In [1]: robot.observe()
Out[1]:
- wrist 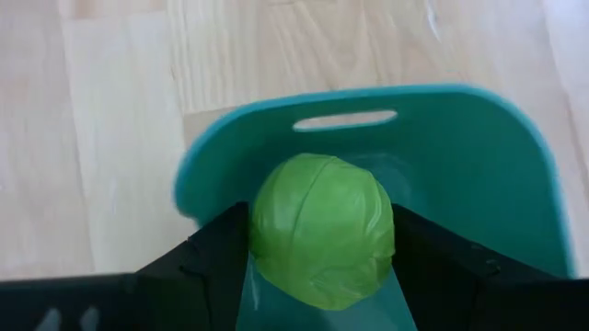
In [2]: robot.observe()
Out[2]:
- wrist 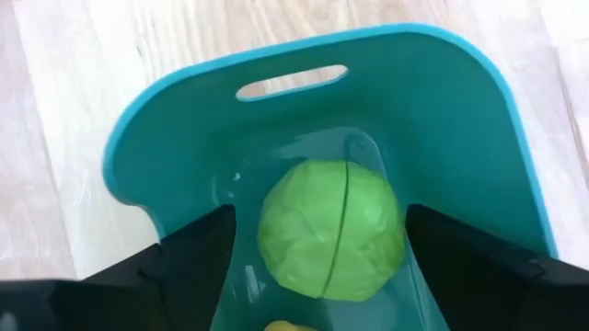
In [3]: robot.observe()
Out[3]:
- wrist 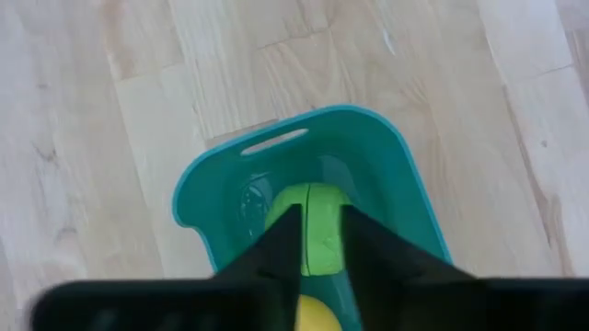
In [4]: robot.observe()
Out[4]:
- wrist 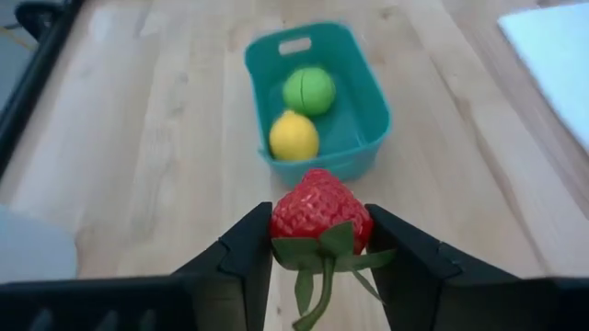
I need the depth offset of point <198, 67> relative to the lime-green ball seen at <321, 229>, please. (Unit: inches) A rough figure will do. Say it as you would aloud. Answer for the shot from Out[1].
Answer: Two inches.
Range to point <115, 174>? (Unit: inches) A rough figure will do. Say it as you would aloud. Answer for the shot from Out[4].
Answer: Twelve inches.
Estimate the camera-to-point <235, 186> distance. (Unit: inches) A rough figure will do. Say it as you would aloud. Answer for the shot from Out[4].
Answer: Eleven inches.
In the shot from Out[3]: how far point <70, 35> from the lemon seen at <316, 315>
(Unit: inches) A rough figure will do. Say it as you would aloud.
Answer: Nine inches.
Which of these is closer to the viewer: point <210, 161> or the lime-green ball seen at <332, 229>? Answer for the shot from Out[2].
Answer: The lime-green ball seen at <332, 229>.
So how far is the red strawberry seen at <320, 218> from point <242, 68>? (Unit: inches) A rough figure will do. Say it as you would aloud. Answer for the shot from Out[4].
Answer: Twelve inches.
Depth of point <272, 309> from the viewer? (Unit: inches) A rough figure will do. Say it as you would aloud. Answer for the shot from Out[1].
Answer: Five inches.
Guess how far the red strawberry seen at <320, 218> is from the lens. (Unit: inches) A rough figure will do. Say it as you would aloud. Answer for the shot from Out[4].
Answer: Three inches.
